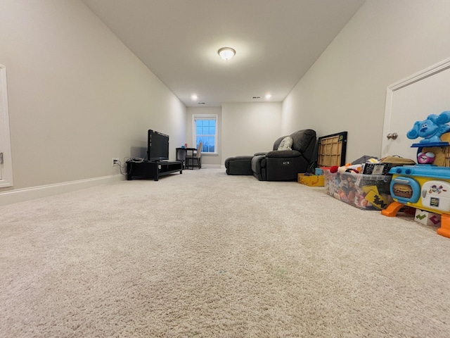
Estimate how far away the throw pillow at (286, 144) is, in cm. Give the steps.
Edges: (279, 144), (292, 144)
True span ≈ 26.7 cm
Span in pixels = 292 − 279 = 13 px
Focal length ≈ 170 px
Depth = focal length × true span / span in pixels = 170 × 26.7 / 13 = 349.2 cm
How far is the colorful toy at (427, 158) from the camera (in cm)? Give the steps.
Edges: (417, 157), (434, 157)
True span ≈ 12.1 cm
Span in pixels = 434 − 417 = 17 px
Depth = focal length × true span / span in pixels = 170 × 12.1 / 17 = 121.0 cm
